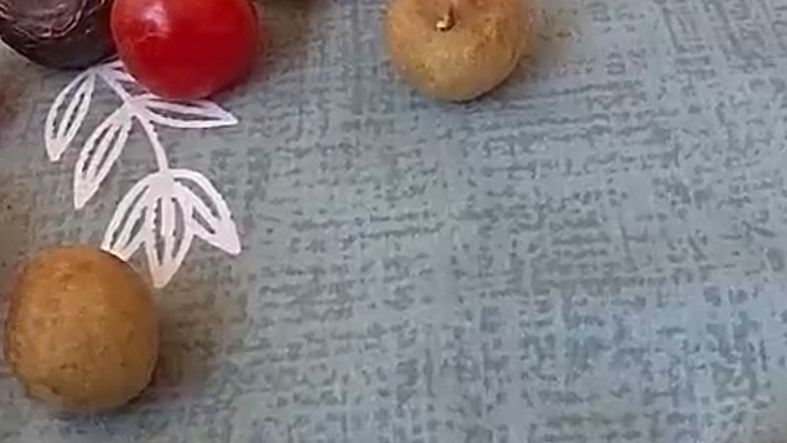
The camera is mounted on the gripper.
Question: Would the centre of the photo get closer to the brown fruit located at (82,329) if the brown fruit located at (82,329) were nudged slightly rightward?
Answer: Yes.

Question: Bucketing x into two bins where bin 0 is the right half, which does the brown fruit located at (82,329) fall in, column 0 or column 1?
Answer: Column 1.

